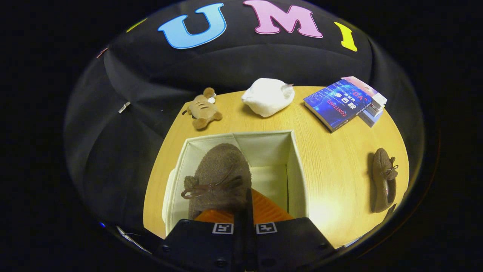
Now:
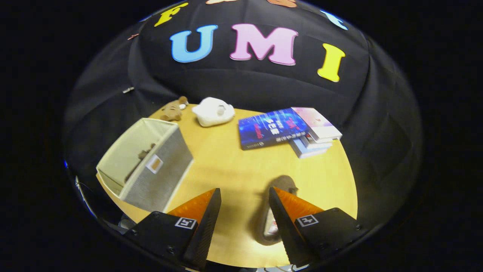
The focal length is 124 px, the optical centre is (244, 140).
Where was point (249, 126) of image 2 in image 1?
[323, 104]
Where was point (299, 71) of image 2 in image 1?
[328, 43]
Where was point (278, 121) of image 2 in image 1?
[346, 94]
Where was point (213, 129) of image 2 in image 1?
[278, 117]
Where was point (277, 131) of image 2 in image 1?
[354, 105]
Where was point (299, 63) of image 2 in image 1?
[325, 36]
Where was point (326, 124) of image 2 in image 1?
[374, 91]
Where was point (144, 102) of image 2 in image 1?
[151, 114]
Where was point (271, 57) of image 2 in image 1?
[300, 30]
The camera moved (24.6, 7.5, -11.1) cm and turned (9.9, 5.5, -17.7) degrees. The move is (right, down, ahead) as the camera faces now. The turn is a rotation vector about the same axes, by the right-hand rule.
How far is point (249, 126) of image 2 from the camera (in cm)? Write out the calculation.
Match in image 1: (323, 104)
Lens distortion: too large to triangulate
Depth ≈ 50.5 cm
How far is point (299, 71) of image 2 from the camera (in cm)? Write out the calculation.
Match in image 1: (328, 43)
Lens distortion: too large to triangulate
Depth ≈ 54.1 cm
